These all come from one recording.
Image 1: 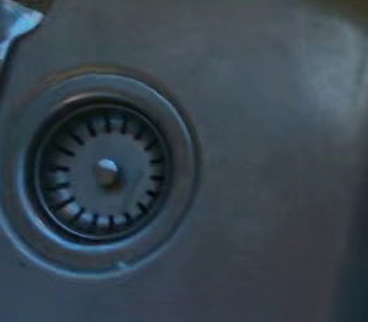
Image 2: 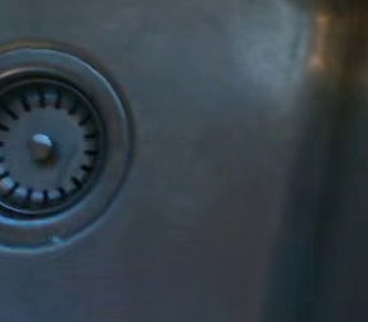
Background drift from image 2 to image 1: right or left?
right

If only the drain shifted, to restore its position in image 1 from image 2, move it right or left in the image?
right

